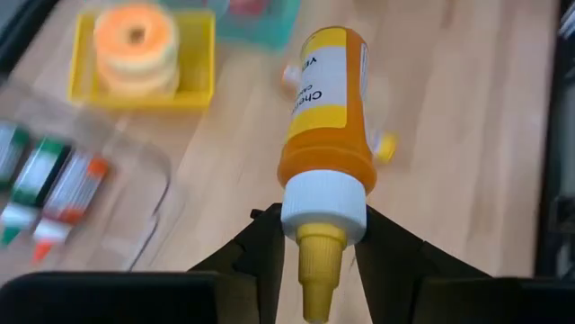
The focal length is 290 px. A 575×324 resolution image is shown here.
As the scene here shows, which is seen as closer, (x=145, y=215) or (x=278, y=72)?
(x=145, y=215)

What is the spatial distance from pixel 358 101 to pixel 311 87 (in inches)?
0.78

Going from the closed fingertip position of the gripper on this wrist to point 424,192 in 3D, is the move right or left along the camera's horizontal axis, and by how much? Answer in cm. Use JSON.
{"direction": "right", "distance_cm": 17.1}

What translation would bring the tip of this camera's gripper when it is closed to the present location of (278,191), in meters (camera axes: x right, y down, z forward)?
(-0.025, 0.014, 0.259)

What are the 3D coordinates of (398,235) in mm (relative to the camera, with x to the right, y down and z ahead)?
(29, 19, 78)

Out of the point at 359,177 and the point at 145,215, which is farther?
the point at 145,215

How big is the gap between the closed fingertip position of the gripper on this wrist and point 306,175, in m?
0.022

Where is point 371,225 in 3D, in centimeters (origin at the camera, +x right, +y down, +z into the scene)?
(2.4, 1.8, 8.7)

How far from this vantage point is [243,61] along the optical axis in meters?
0.404

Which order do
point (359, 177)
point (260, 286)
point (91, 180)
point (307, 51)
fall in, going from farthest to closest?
point (91, 180) → point (307, 51) → point (359, 177) → point (260, 286)

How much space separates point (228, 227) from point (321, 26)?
31.6 centimetres

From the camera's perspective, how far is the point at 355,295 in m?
0.349

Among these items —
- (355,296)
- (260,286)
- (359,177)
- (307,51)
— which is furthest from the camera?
(355,296)

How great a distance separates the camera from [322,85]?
117mm

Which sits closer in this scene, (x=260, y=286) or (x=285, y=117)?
(x=260, y=286)

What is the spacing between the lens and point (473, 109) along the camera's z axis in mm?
430

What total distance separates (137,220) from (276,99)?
231 millimetres

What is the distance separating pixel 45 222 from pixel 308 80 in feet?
1.091

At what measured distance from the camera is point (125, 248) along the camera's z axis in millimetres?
332

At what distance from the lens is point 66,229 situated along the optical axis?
0.309 meters

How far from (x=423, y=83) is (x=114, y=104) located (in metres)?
0.413

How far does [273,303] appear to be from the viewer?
0.267 ft

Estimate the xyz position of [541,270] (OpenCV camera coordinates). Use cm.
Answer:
(33.3, 14.0, 38.2)

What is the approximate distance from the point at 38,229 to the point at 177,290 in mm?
367

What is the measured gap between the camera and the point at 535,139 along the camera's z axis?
1.414 ft

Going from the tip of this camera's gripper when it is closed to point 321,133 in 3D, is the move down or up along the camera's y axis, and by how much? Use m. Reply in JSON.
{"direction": "up", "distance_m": 0.030}

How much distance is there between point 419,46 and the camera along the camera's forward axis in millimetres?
445
